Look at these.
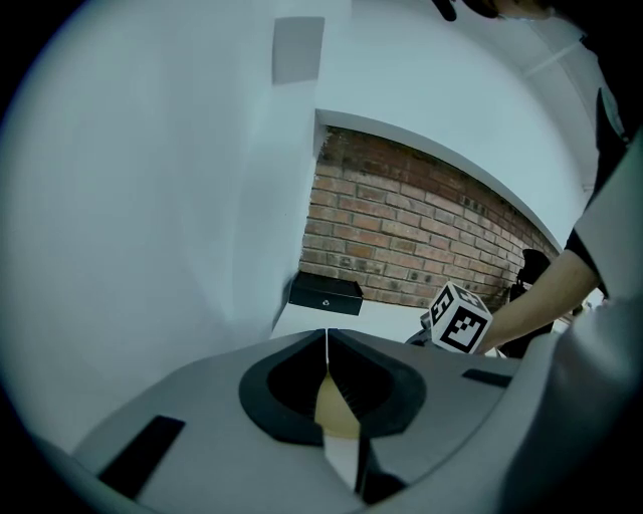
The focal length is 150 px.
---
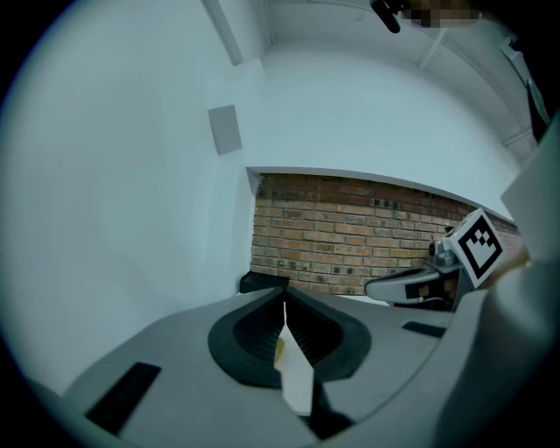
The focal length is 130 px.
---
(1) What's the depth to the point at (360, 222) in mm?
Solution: 689 mm
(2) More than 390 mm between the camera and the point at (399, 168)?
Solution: yep
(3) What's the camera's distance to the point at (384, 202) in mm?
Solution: 670 mm
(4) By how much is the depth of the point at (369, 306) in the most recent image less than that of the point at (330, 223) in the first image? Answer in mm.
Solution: 521 mm
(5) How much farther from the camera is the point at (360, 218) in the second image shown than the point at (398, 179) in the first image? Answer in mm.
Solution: 143 mm
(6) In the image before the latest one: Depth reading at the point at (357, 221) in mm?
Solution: 581 mm
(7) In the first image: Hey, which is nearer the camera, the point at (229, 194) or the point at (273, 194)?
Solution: the point at (229, 194)
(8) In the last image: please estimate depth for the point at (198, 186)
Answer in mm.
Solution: 519 mm
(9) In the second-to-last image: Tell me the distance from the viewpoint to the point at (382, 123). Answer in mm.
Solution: 390 mm
